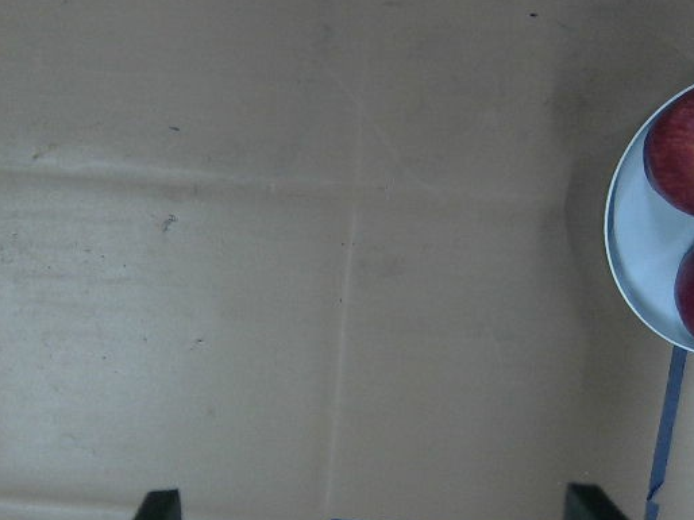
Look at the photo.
* **the spot at (238,407) distance from viewpoint:** 425mm
* **depth reading for the spot at (103,305):** 413mm
* **the spot at (334,457) depth from viewpoint:** 432mm
* **the spot at (407,458) camera distance:** 434mm
* **the spot at (454,272) range from camera:** 420mm
* **the spot at (295,188) camera range:** 409mm
